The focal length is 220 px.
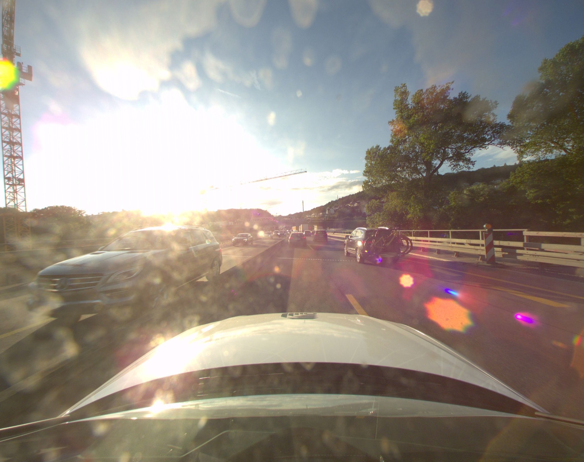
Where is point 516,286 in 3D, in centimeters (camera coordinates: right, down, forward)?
(549, 139, 545)

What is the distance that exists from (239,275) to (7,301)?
18.8 feet

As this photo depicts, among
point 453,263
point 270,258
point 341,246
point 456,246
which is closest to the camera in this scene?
point 453,263

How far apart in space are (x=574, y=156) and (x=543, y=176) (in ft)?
20.4

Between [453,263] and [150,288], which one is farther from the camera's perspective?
[453,263]

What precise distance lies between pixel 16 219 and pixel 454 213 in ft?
247

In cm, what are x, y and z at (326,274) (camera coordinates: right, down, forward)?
(104, 153, 758)

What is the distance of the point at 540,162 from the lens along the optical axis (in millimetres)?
32955

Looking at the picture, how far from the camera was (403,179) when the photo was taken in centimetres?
3782

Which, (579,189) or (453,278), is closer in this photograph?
(453,278)

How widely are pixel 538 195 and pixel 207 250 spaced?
38.8 metres

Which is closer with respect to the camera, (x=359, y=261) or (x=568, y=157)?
(x=359, y=261)

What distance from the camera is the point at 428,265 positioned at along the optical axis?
8.62 m

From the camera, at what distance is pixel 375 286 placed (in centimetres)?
584

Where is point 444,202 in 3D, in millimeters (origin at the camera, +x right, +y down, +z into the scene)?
(24091, -4318, 35467)

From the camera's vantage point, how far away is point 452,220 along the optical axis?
30.3 metres

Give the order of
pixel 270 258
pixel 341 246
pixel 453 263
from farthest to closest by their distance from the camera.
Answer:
pixel 341 246
pixel 270 258
pixel 453 263

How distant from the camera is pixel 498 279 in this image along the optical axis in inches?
242

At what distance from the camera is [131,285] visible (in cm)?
438

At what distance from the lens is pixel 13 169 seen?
38.9 meters

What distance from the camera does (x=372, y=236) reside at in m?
8.45

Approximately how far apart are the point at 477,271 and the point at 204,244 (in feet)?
29.2

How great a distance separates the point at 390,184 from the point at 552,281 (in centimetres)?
3421
